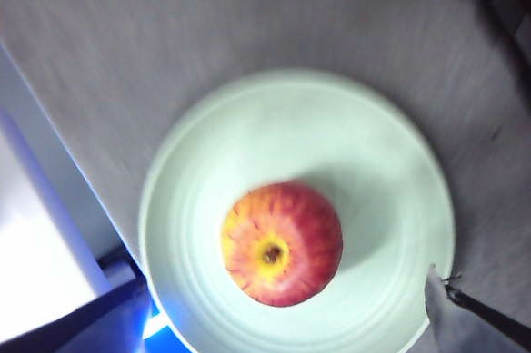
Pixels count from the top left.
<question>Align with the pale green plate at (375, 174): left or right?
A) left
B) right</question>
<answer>B)</answer>
